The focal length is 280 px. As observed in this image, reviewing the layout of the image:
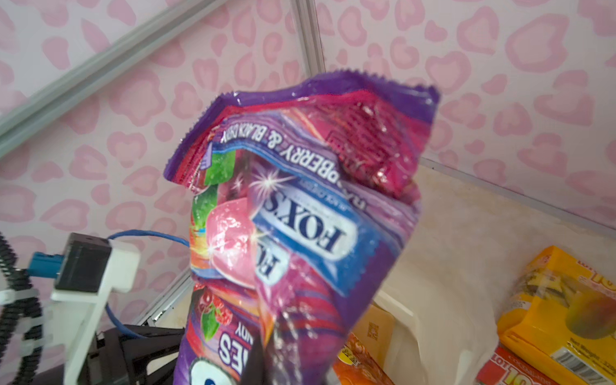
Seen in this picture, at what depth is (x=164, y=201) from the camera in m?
0.542

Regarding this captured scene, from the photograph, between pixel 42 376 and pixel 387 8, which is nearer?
pixel 42 376

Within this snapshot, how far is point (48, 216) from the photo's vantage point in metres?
0.400

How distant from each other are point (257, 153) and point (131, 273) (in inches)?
6.35

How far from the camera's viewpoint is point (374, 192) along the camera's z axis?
7.8 cm

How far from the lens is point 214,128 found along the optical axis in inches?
4.58

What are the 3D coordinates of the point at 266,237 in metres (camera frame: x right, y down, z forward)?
(-0.011, 0.011, 0.073)

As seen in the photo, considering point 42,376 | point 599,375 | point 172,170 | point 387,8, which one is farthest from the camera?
point 387,8

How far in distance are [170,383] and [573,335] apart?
0.436 meters

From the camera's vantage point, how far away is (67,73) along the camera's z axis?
347mm

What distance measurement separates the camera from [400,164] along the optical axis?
3.10 inches

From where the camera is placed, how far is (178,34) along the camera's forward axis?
0.443m

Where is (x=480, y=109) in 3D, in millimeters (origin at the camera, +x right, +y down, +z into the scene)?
(297, -136, 515)

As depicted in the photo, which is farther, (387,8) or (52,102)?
(387,8)

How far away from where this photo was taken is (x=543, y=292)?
38.5cm

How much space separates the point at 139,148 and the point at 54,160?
12.3cm

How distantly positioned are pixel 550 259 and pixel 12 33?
0.756m

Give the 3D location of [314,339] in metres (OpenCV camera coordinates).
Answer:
(0.001, 0.031, 0.062)

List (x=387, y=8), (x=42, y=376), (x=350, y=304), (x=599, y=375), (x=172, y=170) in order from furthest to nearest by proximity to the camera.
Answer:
(x=387, y=8), (x=599, y=375), (x=42, y=376), (x=172, y=170), (x=350, y=304)

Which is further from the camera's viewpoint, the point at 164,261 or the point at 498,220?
the point at 164,261

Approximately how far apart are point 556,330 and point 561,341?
0.011 meters

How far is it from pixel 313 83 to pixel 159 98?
0.467m

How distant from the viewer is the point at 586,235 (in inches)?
19.14
